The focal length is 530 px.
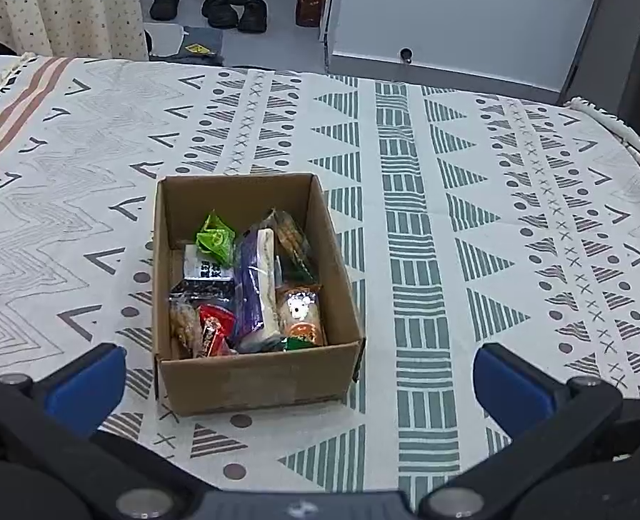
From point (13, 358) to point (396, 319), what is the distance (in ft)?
1.202

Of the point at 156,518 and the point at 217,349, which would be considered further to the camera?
the point at 217,349

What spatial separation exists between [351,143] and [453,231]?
0.203 m

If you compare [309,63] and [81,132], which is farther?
[309,63]

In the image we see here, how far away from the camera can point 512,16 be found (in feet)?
5.291

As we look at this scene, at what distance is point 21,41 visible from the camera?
2.742 ft

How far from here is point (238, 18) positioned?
1.951 m

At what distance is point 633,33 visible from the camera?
1348 mm

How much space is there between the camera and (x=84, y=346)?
44.5 cm

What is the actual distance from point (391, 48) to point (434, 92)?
100.0cm

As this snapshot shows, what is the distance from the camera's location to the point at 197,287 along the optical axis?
1.539 ft

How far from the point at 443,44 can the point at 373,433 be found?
5.280ft

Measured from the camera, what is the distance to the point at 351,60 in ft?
5.779

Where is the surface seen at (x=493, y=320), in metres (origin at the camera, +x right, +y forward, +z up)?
(0.178, 0.527, -0.064)

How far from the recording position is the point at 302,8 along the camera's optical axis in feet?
6.403

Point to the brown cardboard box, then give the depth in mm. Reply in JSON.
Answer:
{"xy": [254, 293], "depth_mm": 444}

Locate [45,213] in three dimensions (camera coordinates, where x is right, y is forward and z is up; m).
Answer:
(-0.317, 0.555, 0.050)

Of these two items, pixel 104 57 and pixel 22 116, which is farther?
pixel 104 57
